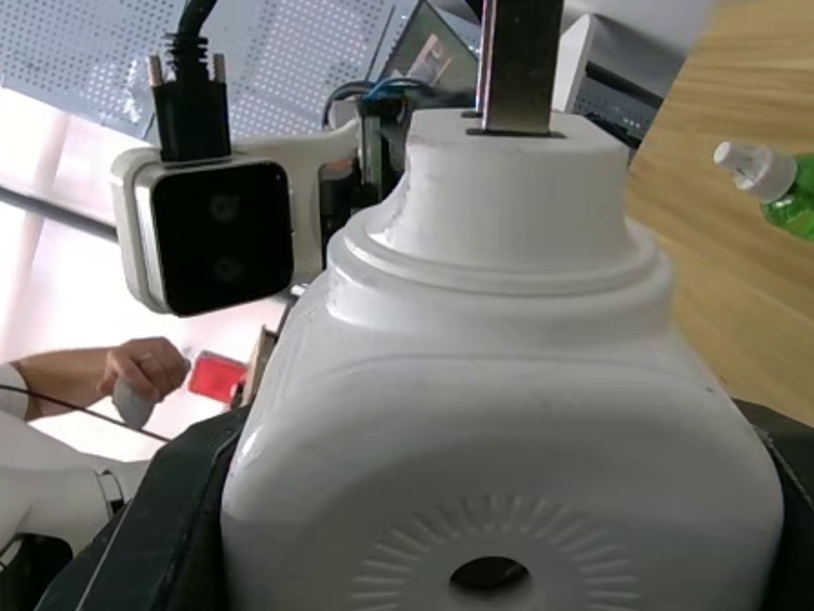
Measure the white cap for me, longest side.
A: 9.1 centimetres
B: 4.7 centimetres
B: 4.7 centimetres
